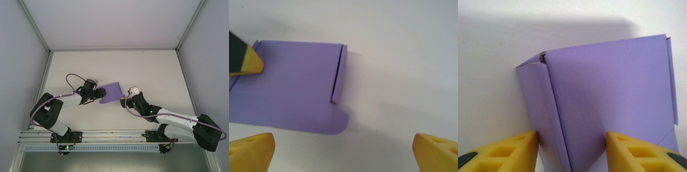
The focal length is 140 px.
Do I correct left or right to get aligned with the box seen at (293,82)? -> Left
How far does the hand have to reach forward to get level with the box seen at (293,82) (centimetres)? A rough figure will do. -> 10cm
